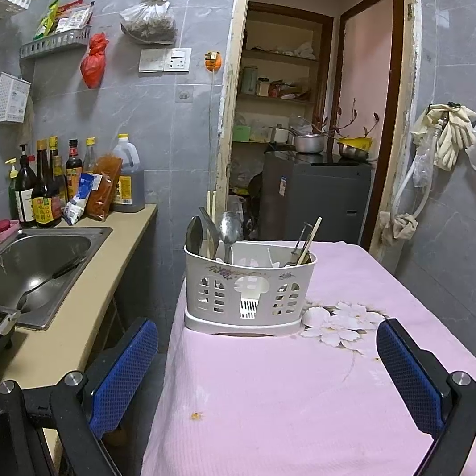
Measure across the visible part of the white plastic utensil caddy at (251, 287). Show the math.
Physical size ≈ 17.5 cm
Edge pixels: (186, 286), (307, 289)
Size in the image = √((307 - 186)² + (289 - 286)²) = 121 px
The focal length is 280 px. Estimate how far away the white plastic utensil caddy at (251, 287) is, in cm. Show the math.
Depth = focal length · physical size / size in the image = 280 · 17.5 / 121 = 40.5 cm
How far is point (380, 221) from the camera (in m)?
1.077
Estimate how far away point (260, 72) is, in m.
1.926
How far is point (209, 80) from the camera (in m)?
0.770
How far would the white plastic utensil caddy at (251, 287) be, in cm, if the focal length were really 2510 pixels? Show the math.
Depth = focal length · physical size / size in the image = 2510 · 17.5 / 121 = 363.0 cm
